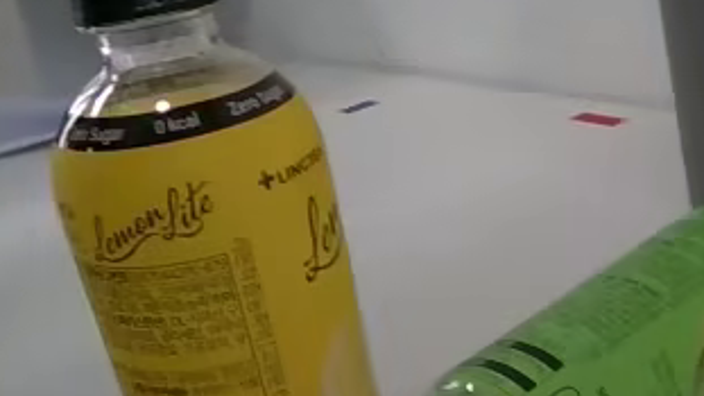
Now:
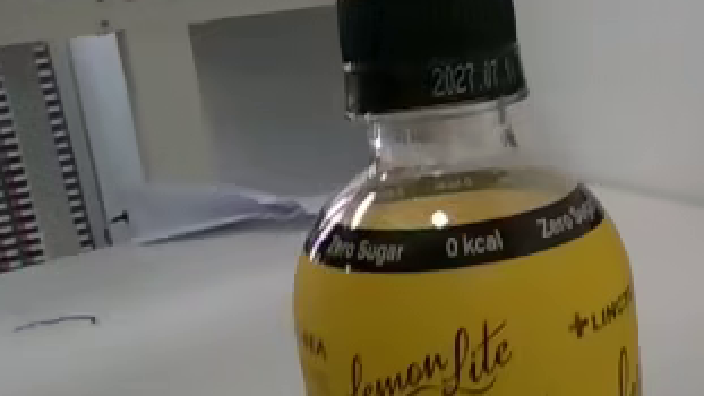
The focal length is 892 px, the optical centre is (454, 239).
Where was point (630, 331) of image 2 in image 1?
[318, 184]
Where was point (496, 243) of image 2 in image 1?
[194, 121]
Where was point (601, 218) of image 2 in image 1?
[289, 98]
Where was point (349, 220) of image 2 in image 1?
[89, 112]
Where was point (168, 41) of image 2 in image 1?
out of view
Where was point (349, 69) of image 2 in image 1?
out of view
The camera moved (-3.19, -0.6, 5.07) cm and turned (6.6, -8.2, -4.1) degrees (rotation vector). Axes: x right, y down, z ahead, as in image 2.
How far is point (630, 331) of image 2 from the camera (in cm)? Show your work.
Same point in image 1: (318, 184)
Lens distortion: small
Without the rotation = (318, 184) rotated by (-6.6, 8.2, 4.1) degrees = (447, 282)
Parallax in x = 447 - 630 = -183 px
Pixels from centre = 447 - 454 = -7 px
Depth = (focal length * move right - pixels from centre * move ahead) / parallax = (892 * (-3.19) - (-7) * 5.07) / (-183) = (-2845.48 - (-35.49)) / (-183) = -2809.99 / (-183) = 15.4 cm
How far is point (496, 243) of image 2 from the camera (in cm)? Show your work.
Same point in image 1: (194, 121)
Lens distortion: small
Without the rotation = (194, 121) rotated by (-6.6, 8.2, 4.1) degrees = (335, 213)
Parallax in x = 335 - 496 = -161 px
Pixels from centre = 335 - 454 = -119 px
Depth = (focal length * move right - pixels from centre * move ahead) / parallax = (892 * (-3.19) - (-119) * 5.07) / (-161) = (-2845.48 - (-603.33)) / (-161) = -2242.15 / (-161) = 13.9 cm
